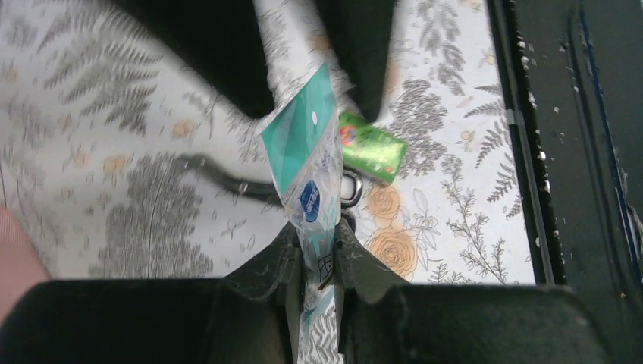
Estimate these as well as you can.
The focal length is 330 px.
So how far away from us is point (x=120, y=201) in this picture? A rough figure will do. Around 25 centimetres.
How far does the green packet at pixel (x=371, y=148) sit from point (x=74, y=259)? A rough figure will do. Around 24 centimetres.
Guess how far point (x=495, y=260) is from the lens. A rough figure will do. Around 26 centimetres.
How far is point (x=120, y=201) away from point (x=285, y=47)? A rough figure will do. Around 18 centimetres.
